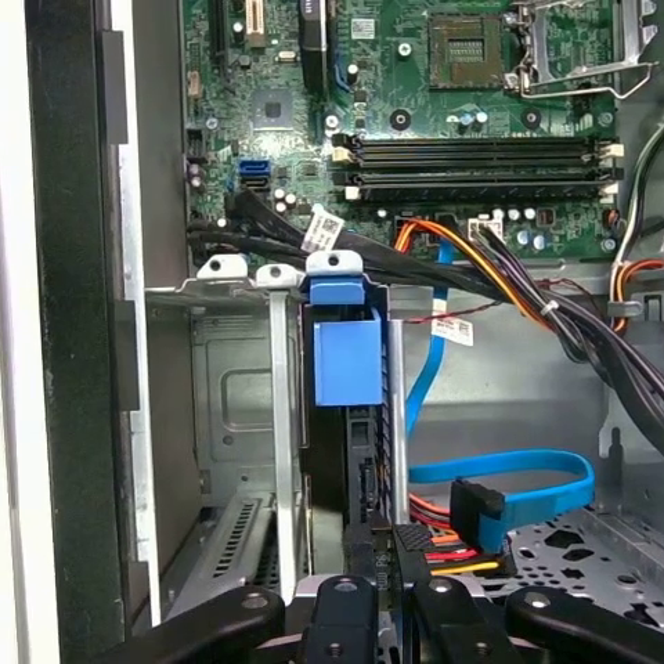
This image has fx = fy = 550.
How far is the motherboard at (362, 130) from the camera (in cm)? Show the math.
True span ~ 24.3 cm
Edges: (187, 130), (614, 130)
Span in pixels = 614 - 187 = 427 px
Distance = focal length * true span / span in pixels = 550 * 24.3 / 427 = 31.3 cm
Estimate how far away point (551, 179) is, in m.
0.303
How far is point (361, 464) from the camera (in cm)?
17.8
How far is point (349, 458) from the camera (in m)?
0.177
